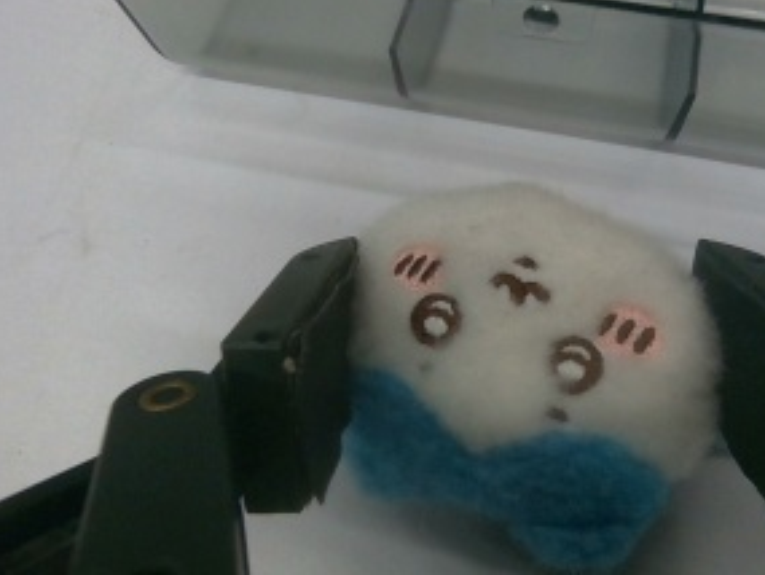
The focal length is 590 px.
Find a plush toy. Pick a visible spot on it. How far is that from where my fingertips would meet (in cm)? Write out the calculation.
Where the fingertips would meet: pixel (512, 286), depth: about 11.2 cm
Plush toy: pixel (535, 358), depth: about 7.3 cm
Ahead = object depth - fingertip depth = 7.3 - 11.2 = -3.9 cm
Right of the fingertips: about 0.0 cm
Down from the fingertips: about 0.7 cm
Straight-line distance = sqrt(ahead^2 + right^2 + down^2) = sqrt((-3.9)^2 + 0.0^2 + 0.7^2) = 4.0 cm
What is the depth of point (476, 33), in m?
0.107
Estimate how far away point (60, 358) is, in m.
0.123
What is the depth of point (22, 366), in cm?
12.2
